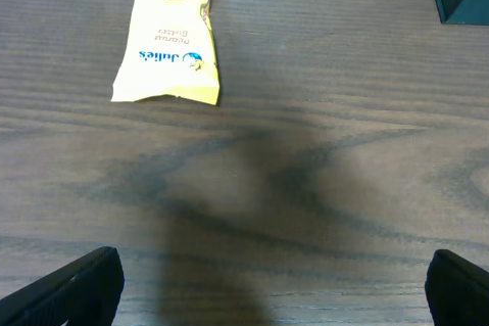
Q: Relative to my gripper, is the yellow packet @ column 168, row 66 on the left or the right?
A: left
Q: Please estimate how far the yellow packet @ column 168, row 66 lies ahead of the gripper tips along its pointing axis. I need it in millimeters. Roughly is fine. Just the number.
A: 137
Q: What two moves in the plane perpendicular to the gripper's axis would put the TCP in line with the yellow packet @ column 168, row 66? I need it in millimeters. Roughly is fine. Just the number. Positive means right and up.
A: -64, 27
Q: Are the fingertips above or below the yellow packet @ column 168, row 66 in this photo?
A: below
